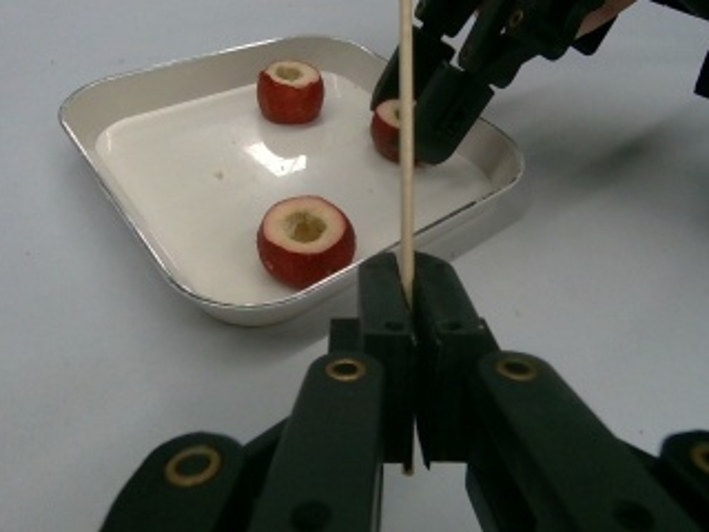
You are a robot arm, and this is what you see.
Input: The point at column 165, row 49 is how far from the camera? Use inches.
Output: Approx. 10.7 inches.
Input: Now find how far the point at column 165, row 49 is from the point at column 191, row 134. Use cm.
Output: Approx. 9.5 centimetres.
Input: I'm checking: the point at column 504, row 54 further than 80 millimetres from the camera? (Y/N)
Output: Y.
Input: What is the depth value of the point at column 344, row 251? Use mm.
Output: Approx. 152 millimetres.
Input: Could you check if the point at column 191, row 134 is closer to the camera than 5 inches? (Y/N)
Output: N.
